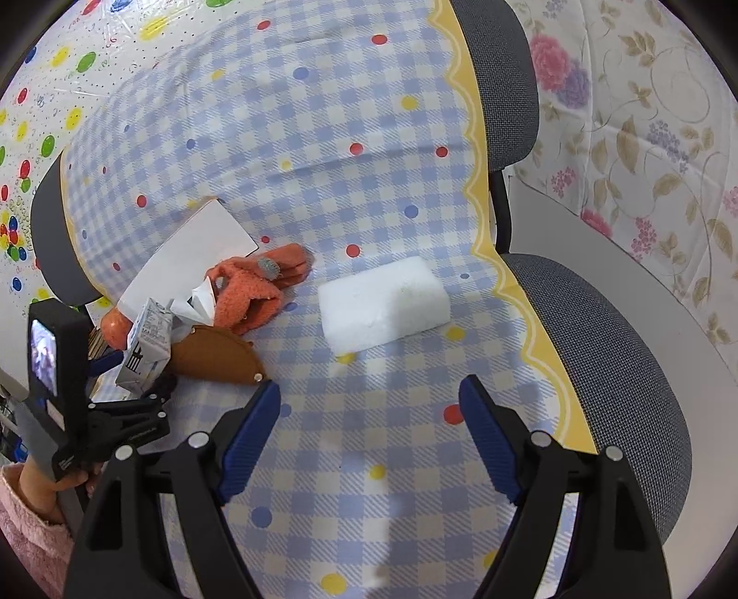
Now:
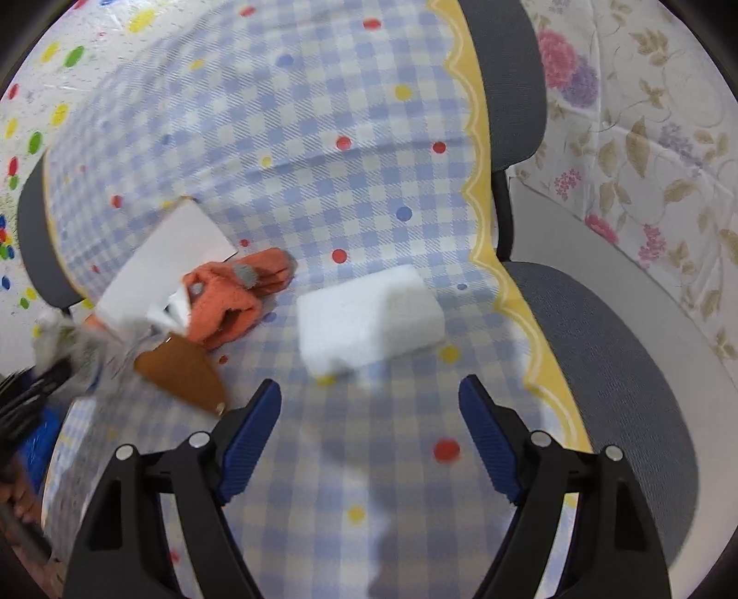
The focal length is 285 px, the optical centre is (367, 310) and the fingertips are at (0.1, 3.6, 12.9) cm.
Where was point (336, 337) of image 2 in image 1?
[352, 322]
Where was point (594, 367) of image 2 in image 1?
[585, 343]
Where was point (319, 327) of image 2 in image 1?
[336, 314]
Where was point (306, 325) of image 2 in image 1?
[324, 312]
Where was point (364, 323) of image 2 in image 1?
[377, 309]
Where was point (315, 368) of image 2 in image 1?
[334, 349]
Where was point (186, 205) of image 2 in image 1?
[211, 205]
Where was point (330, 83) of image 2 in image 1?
[343, 94]
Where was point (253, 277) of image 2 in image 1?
[276, 270]
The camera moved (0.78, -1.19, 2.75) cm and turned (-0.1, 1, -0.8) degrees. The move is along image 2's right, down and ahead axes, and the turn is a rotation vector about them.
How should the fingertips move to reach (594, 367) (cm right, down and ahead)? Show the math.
Match in image 1: (585, 343)
Lens distortion: too large to triangulate
Depth ≈ 14.9 cm
Right of the camera ≈ 15.8 cm
Down from the camera ≈ 3.9 cm
Offset = (right, down, depth) - fingertips = (15.8, 3.9, 14.9) - (0.1, 3.6, 12.9) = (15.7, 0.3, 2.0) cm
Would the fingertips close on that exact spot? no
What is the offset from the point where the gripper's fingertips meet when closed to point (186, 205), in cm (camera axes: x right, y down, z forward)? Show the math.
Match in image 1: (211, 205)
Lens distortion: too large to triangulate
Depth ≈ 22.2 cm
Right of the camera ≈ -17.6 cm
Down from the camera ≈ -10.2 cm
Offset = (right, down, depth) - fingertips = (-17.6, -10.2, 22.2) - (0.1, 3.6, 12.9) = (-17.7, -13.8, 9.3) cm
Would the fingertips close on that exact spot? no
